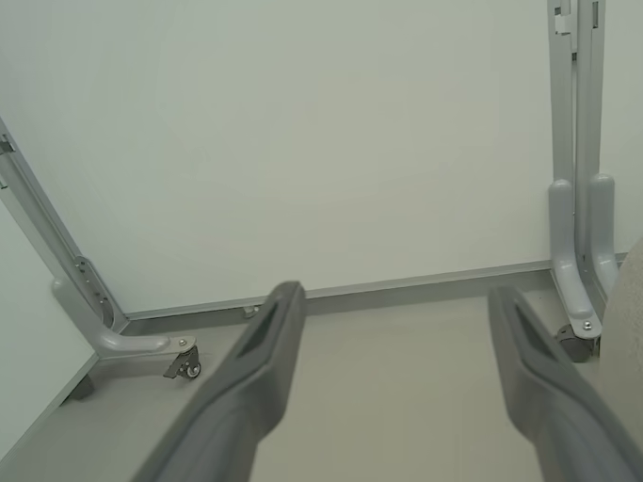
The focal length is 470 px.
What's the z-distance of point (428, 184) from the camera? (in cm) 79.5
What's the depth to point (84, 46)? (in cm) 80.0
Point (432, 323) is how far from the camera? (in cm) 87.2
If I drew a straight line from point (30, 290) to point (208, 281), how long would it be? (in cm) 30.6
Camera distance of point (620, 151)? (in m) 0.691
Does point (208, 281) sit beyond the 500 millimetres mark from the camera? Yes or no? yes
